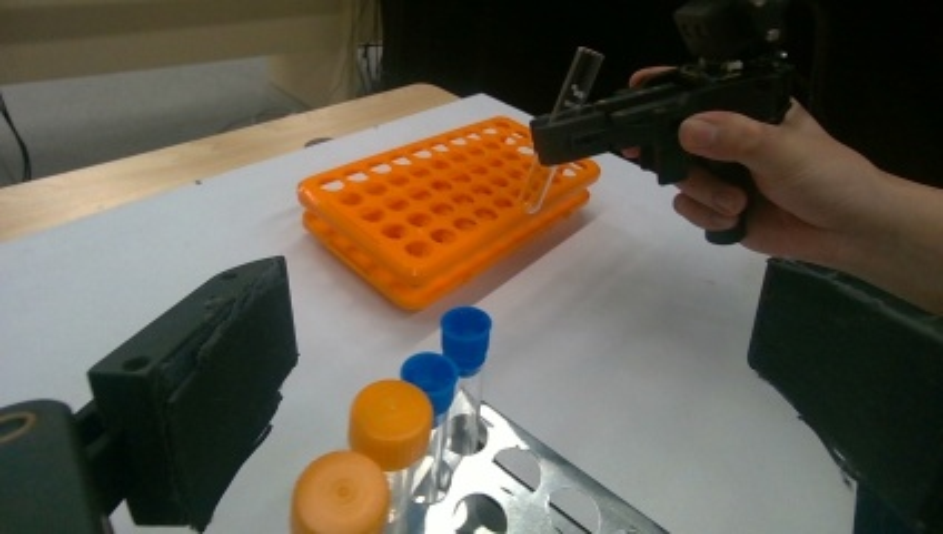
Q1. how long is the thing, the blue cap near [465, 321]
(Unit: centimeters) A rough figure will do. Leave out the unit.
A1. 2

Q2. Camera distance of the blue cap near [465, 321] in centimeters? A rough figure will do. Leave out the unit.
A2. 16

